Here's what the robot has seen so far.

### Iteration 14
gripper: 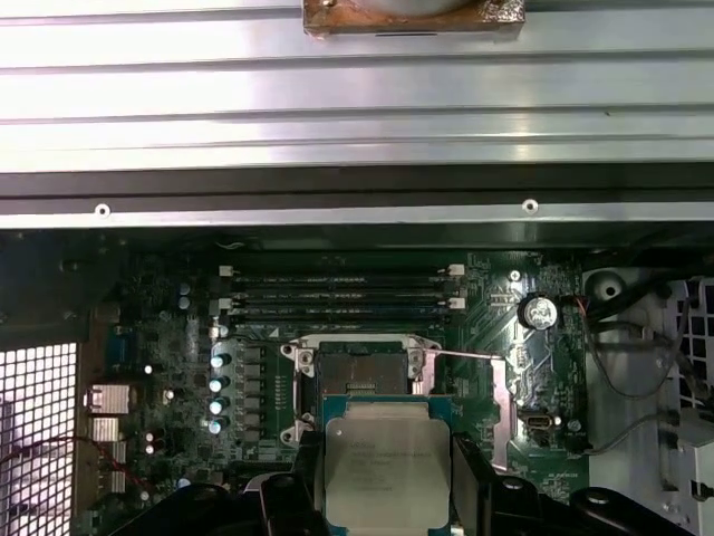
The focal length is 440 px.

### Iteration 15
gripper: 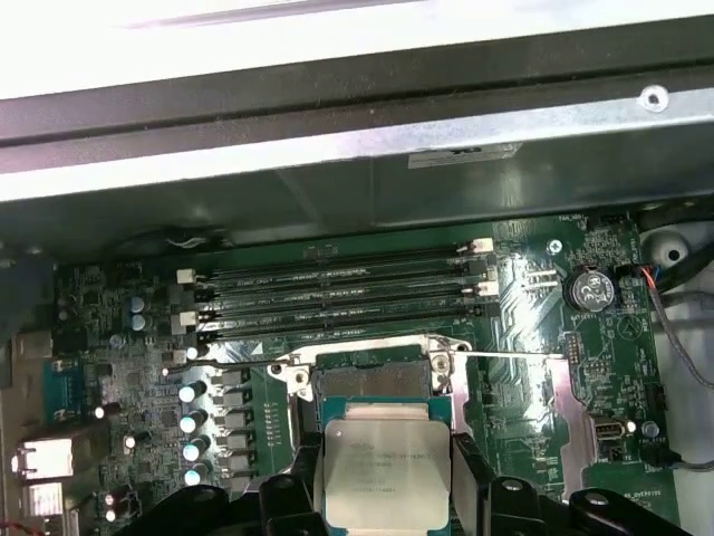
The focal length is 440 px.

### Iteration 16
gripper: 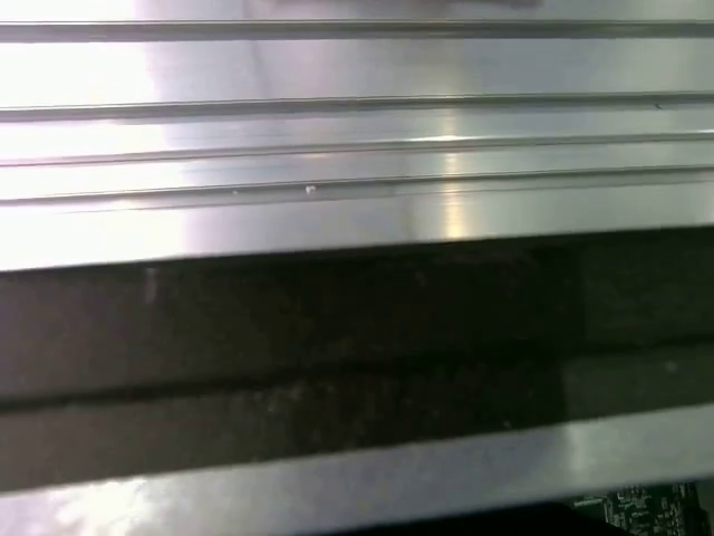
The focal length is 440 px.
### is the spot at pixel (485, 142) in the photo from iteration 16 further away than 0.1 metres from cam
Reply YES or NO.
YES

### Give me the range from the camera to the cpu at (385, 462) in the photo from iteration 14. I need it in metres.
0.145 metres, roughly.

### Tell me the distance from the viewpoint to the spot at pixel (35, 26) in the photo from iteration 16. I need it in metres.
Approximately 0.197 metres.

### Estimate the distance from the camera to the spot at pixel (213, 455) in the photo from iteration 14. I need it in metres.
It's 0.282 metres away.

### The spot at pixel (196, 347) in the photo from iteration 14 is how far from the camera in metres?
Its depth is about 0.287 metres.

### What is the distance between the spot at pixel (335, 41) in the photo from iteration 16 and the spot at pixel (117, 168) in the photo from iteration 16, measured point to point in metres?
Straight line: 0.119 metres.

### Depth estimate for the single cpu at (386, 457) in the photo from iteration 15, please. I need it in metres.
Around 0.145 metres.

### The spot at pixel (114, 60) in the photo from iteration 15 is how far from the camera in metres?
About 0.243 metres from the camera.

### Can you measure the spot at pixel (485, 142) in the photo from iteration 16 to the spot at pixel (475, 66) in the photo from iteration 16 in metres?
About 0.039 metres apart.

